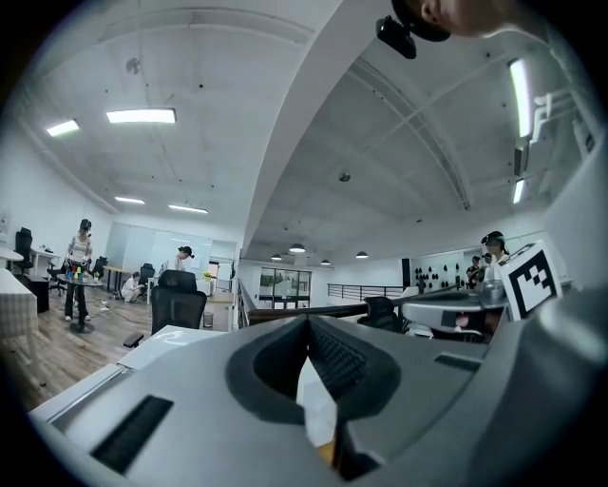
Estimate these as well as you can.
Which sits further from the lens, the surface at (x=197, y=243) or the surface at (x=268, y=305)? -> The surface at (x=268, y=305).
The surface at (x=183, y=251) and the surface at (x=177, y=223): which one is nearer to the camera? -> The surface at (x=183, y=251).
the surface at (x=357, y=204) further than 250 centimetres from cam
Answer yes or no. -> Yes.
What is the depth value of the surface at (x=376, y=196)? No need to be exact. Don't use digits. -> Three hundred forty-eight centimetres.
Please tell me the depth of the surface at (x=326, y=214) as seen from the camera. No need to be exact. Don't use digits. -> Four hundred forty-five centimetres.
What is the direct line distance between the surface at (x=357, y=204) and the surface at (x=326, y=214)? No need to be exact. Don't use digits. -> One hundred two centimetres.
